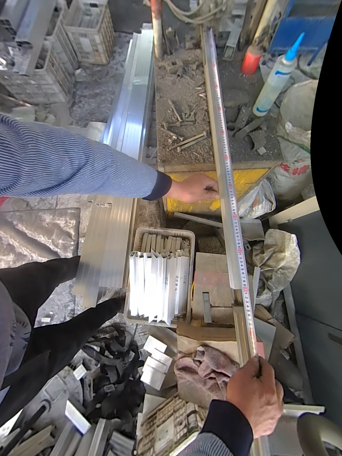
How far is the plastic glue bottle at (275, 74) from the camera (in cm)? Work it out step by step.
Endpoints: (302, 32), (258, 116)
Physical span ≈ 32.3 cm
Span in pixels = sqrt((302 - 258)^2 + (116 - 32)^2) = 95 px
Focal length ≈ 150 px
Distance = focal length * physical span / span in pixels = 150 * 32.3 / 95 = 51.0 cm
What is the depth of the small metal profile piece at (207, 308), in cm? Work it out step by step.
Endpoints: (205, 292), (208, 323)
Physical span ≈ 8.9 cm
Span in pixels = sqrt((208 - 205)^2 + (323 - 292)^2) = 31 px
Distance = focal length * physical span / span in pixels = 150 * 8.9 / 31 = 43.1 cm
